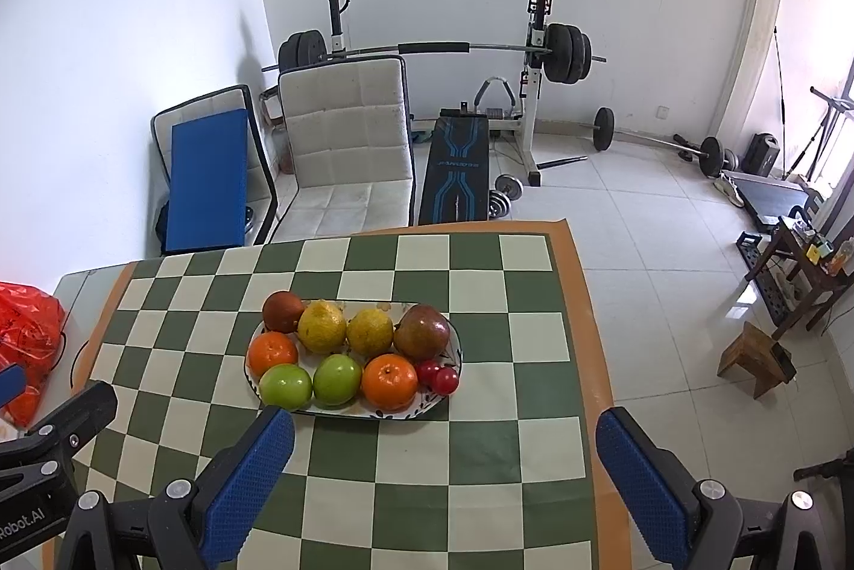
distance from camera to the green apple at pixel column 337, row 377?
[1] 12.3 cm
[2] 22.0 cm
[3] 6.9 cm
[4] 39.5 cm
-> [4] 39.5 cm
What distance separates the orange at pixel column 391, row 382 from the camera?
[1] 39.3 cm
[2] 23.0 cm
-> [1] 39.3 cm
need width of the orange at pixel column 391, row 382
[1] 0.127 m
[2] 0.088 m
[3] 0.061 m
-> [3] 0.061 m
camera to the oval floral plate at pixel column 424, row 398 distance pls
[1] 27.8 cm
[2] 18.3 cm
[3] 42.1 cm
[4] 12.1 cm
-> [3] 42.1 cm
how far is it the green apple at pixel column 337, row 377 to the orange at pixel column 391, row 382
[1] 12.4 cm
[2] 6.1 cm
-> [2] 6.1 cm
